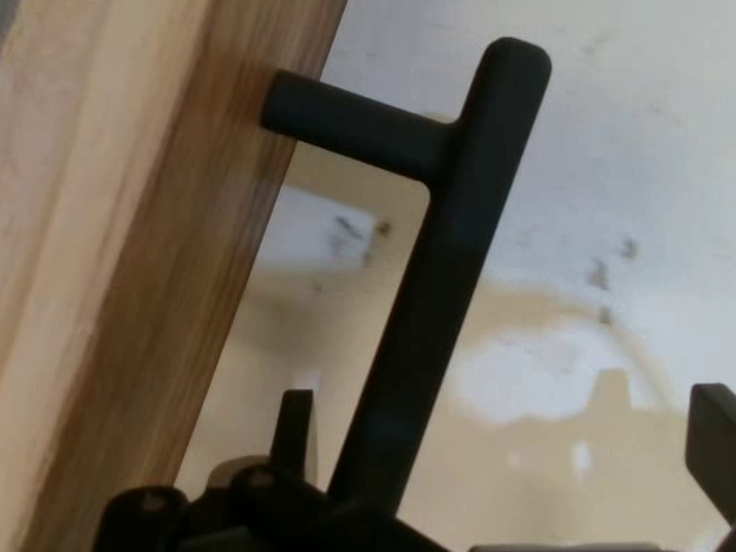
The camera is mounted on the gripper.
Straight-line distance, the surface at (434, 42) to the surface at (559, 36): 4cm.
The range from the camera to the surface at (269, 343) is 24cm.
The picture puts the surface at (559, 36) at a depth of 25cm.
